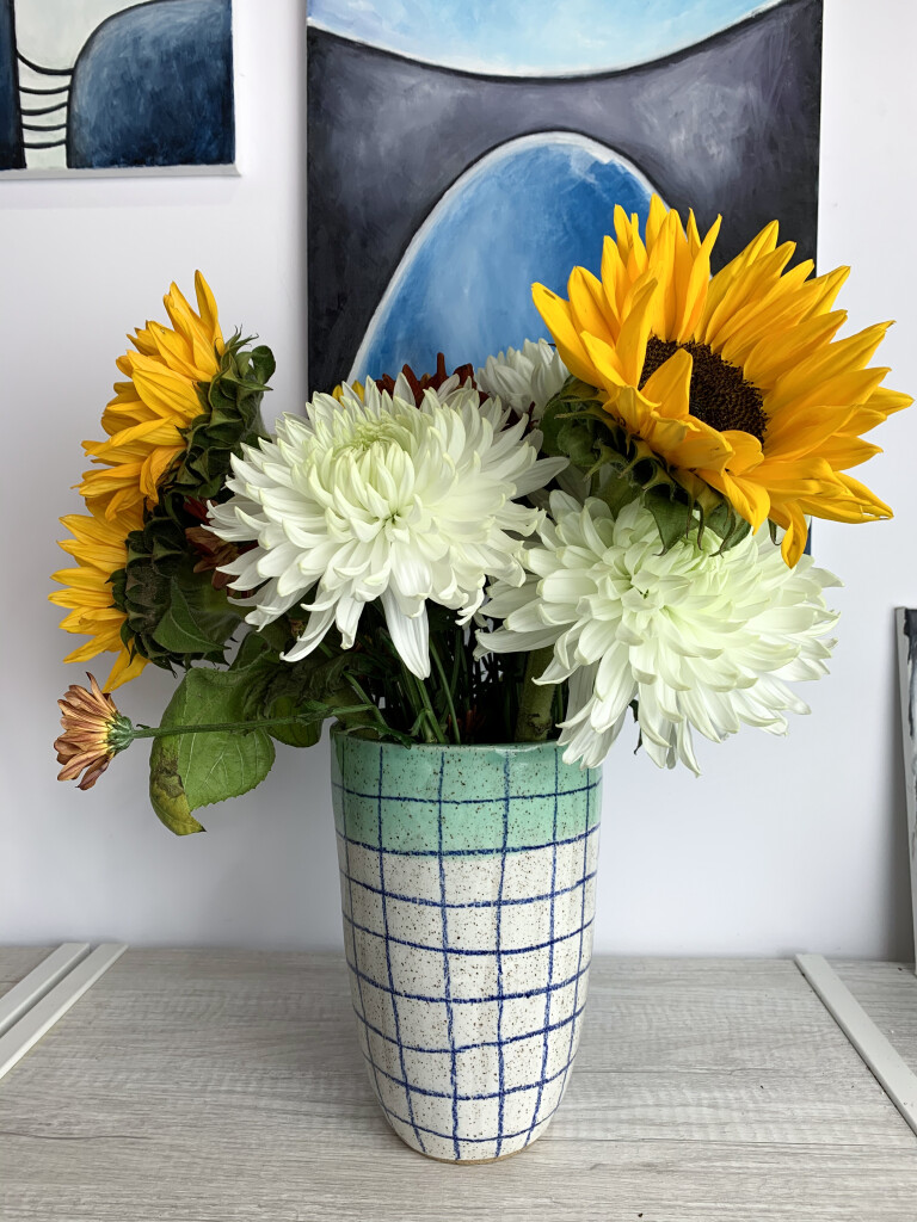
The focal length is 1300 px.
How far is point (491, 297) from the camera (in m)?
0.93
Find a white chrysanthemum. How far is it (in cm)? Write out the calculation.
Position in the image: (663, 629)
Opposite edges: (494, 598), (824, 661)
Size in pixels = √((824 - 494)² + (661 - 598)²) = 336 px
Physical size ≈ 16.2 cm
Distance = focal length · physical size / size in pixels = 1300 · 16.2 / 336 = 62.7 cm
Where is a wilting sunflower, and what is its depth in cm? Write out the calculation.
Position in the image: (153, 403)
Opposite edges: (106, 516), (207, 284)
Size in pixels = √((207 - 106)² + (516 - 284)²) = 253 px
Physical size ≈ 13.7 cm
Distance = focal length · physical size / size in pixels = 1300 · 13.7 / 253 = 70.4 cm
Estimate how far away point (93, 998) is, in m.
0.91
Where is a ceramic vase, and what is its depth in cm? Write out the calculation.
Position in the image: (467, 933)
Opposite edges: (456, 747), (478, 1161)
Size in pixels = √((478 - 456)² + (1161 - 747)²) = 415 px
Physical size ≈ 22.3 cm
Distance = focal length · physical size / size in pixels = 1300 · 22.3 / 415 = 69.9 cm
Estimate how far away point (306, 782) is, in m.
0.99
